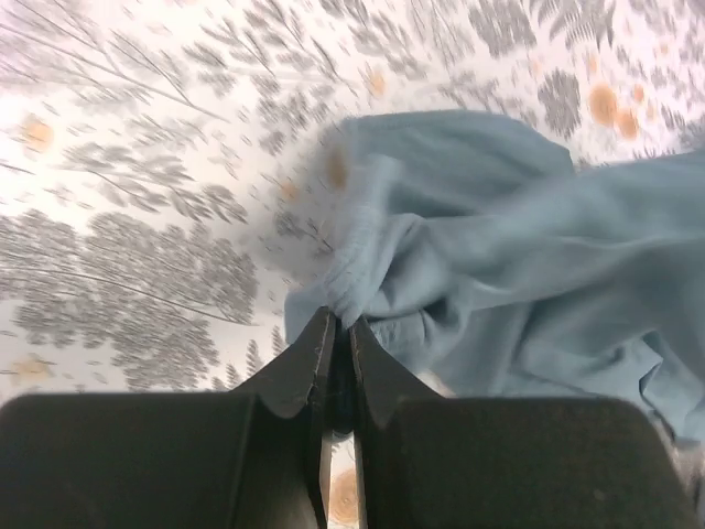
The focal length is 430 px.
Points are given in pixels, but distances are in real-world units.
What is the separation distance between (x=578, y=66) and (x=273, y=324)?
1.231 ft

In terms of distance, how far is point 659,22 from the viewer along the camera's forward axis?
1.500 ft

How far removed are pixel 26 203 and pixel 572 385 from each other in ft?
1.111

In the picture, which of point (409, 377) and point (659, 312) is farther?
point (659, 312)

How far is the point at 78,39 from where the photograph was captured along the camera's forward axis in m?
0.243

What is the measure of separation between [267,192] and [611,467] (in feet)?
0.900

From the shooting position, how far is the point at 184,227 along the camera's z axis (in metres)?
0.266

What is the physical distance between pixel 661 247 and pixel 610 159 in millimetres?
204

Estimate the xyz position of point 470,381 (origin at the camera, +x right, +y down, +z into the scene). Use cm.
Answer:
(7.7, 6.8, 26.0)

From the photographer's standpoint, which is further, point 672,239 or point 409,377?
point 672,239

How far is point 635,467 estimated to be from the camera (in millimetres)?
30

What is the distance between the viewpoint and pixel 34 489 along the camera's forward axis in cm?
2.9

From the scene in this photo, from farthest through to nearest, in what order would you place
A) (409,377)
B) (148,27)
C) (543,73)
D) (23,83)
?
(543,73) > (148,27) > (23,83) > (409,377)

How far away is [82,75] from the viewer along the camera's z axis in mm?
243

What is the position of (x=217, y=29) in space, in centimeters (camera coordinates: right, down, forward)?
(-8.1, -15.3, 27.3)

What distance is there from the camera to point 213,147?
27.3 cm

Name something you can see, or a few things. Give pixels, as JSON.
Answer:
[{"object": "cloth", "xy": [519, 243]}]

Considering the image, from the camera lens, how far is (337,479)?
31.0 cm
